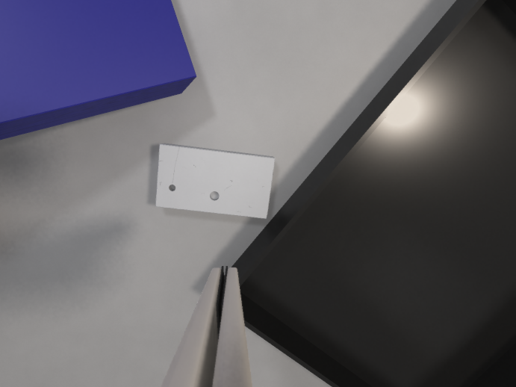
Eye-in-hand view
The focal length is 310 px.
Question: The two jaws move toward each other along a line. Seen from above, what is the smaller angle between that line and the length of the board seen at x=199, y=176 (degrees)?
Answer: approximately 8 deg

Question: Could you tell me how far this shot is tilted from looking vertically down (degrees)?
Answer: approximately 12 deg

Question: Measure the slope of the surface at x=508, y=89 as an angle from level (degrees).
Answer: approximately 0 deg

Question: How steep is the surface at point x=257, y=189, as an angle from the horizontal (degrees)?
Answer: approximately 0 deg

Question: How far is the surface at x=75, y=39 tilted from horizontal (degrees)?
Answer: approximately 24 deg

